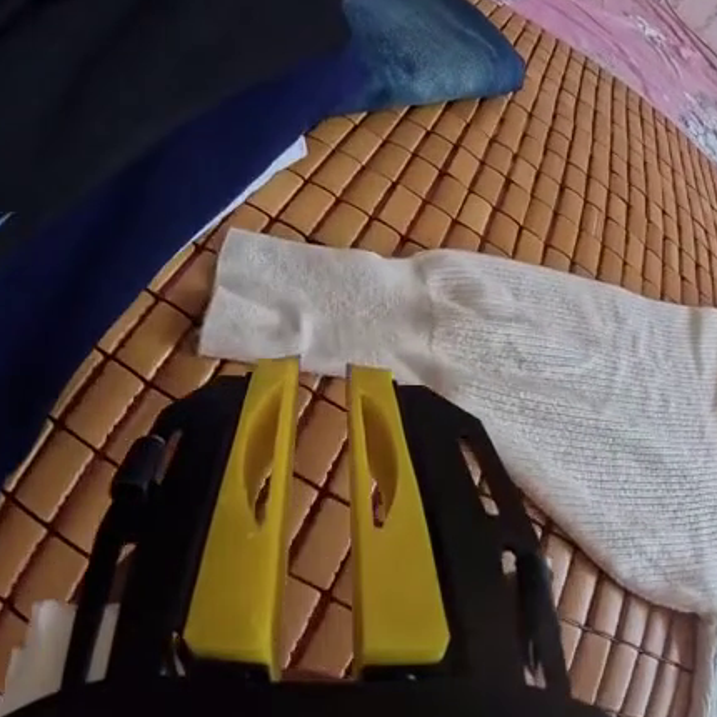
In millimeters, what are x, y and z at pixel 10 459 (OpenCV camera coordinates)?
(-137, 40, 152)

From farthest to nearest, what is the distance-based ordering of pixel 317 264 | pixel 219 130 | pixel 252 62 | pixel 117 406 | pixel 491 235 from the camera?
pixel 491 235 → pixel 317 264 → pixel 117 406 → pixel 219 130 → pixel 252 62

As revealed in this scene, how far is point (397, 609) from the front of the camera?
0.065 meters

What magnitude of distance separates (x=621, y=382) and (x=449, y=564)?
0.240 metres

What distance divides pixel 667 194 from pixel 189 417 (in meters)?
0.505

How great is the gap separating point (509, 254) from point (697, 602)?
9.66 inches

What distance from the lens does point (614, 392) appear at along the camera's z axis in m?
0.257

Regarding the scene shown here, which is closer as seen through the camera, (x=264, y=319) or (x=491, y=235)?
(x=264, y=319)

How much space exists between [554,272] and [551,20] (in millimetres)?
515

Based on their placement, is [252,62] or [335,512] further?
[335,512]

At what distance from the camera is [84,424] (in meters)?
0.180

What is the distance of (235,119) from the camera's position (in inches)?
5.87

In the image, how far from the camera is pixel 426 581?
0.227 ft

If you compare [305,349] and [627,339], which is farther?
[627,339]

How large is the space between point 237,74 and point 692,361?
35.0cm

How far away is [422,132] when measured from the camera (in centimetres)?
31.9

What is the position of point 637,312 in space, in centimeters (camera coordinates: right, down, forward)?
(19.9, -3.3, 30.3)

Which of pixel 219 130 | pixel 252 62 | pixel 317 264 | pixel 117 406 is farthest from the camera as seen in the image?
pixel 317 264

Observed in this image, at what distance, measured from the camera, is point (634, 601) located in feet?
0.714

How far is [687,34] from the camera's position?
0.929 metres

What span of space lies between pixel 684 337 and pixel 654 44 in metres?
0.812

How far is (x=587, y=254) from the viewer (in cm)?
31.9

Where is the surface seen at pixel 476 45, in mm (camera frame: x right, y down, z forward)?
(95, -244, 318)
